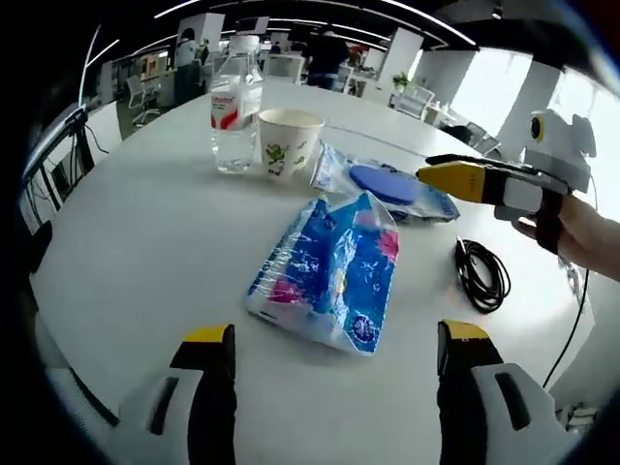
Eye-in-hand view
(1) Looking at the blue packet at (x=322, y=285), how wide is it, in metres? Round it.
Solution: 0.11 metres.
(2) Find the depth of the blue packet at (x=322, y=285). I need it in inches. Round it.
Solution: 6 inches.
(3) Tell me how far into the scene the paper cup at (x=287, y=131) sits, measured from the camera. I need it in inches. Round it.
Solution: 7 inches.
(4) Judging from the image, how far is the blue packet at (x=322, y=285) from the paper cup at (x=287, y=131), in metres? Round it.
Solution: 0.15 metres.
